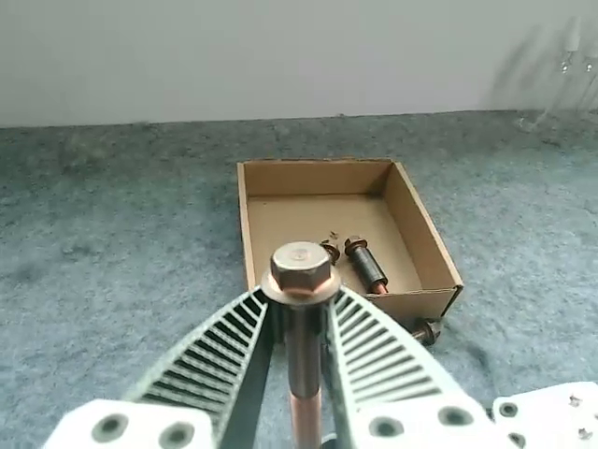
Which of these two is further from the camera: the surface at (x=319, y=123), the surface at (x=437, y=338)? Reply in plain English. Comparing how far the surface at (x=319, y=123) and the surface at (x=437, y=338) are from the camera, the farther is the surface at (x=319, y=123).
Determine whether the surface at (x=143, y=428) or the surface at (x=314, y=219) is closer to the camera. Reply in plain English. Between the surface at (x=143, y=428) and the surface at (x=314, y=219), the one that comes first in depth is the surface at (x=143, y=428).
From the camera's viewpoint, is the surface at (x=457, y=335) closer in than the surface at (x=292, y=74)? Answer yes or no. yes
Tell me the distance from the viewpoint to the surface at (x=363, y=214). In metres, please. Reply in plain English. In this image, the depth of the surface at (x=363, y=214) is roughly 0.406 m.
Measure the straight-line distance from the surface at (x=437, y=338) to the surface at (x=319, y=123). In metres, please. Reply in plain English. The real-world distance between the surface at (x=437, y=338) and the surface at (x=319, y=123) is approximately 0.318 m.
